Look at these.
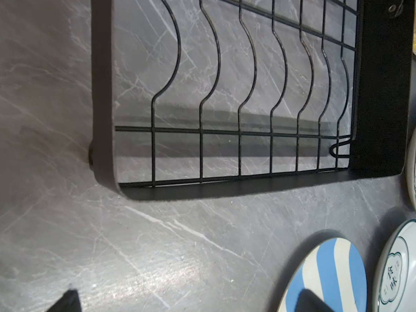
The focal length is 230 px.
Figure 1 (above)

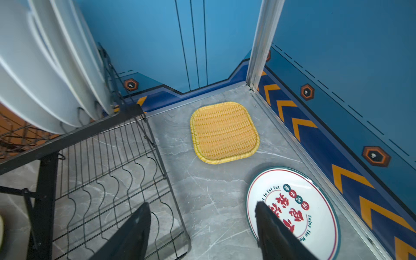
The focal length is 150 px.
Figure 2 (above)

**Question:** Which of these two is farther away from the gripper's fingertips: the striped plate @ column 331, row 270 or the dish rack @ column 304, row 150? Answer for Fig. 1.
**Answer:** striped plate

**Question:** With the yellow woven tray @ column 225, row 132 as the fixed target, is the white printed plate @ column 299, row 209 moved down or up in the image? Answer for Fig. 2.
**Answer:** up

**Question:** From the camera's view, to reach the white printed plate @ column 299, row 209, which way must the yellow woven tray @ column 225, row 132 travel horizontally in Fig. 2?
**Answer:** right

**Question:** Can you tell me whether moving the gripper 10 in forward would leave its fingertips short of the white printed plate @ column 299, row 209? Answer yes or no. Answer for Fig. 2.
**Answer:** no

